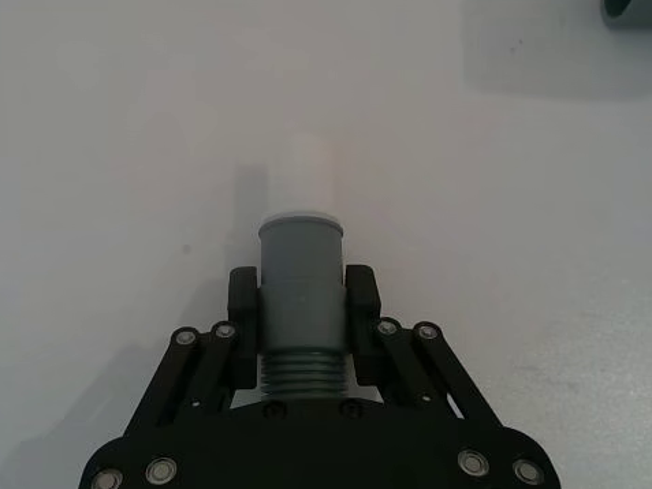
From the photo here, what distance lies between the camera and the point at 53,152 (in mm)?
184

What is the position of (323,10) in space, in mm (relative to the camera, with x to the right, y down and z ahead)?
(-1, -99, 224)

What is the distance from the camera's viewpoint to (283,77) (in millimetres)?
210

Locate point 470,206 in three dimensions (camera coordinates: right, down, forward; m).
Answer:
(0.053, -0.014, 0.204)

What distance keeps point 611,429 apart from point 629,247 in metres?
0.069

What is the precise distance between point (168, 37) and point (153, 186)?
0.064 m

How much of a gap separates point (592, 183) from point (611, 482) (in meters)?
0.109

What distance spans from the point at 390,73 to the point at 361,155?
42mm

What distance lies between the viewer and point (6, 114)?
0.183m

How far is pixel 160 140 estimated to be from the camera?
0.193 metres

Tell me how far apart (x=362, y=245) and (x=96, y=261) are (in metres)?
0.091

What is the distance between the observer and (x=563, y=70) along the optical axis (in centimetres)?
24.0

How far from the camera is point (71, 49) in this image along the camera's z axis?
7.74 inches

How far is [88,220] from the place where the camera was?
0.180 metres

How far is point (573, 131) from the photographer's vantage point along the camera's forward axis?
0.229 m

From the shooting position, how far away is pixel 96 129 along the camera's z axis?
18.9 centimetres

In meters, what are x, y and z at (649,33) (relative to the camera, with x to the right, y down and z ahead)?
(0.152, -0.100, 0.261)

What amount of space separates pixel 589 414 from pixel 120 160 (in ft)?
0.599
